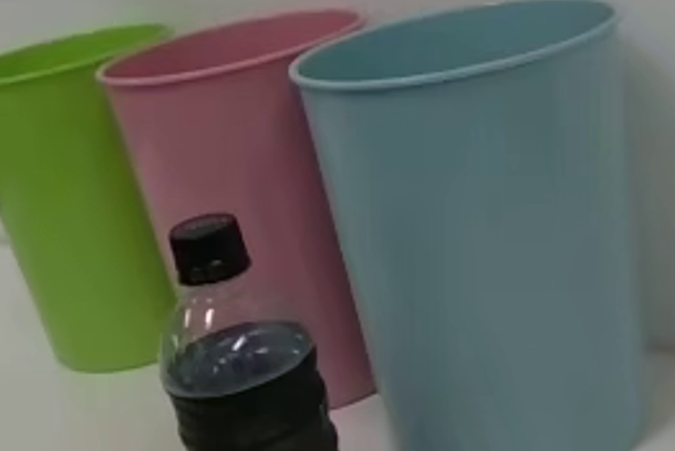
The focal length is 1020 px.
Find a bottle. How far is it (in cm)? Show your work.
Location: (248, 398)
Edge pixels: (182, 433), (322, 389)
Apparent size = sqrt((322 - 182)**2 + (433 - 389)**2) = 147 px
True size ~ 6.3 cm
Depth = focal length * true size / apparent size = 1020 * 6.3 / 147 = 43.7 cm
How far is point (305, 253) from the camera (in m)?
0.587
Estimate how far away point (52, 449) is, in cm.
65.2
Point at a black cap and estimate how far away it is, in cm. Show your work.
Location: (215, 248)
Edge pixels: (173, 258), (243, 240)
Apparent size = sqrt((243 - 173)**2 + (258 - 240)**2) = 72 px
True size ~ 3.0 cm
Depth = focal length * true size / apparent size = 1020 * 3.0 / 72 = 42.5 cm
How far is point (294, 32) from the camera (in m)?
0.670
